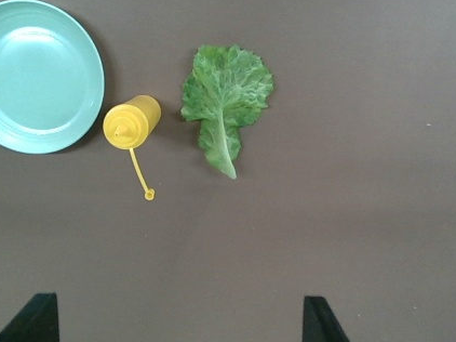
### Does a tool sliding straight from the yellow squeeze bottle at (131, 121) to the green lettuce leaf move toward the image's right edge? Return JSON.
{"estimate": "yes"}

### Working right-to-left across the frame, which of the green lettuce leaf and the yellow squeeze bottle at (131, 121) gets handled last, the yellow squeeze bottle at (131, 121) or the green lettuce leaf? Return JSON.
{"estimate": "the yellow squeeze bottle"}

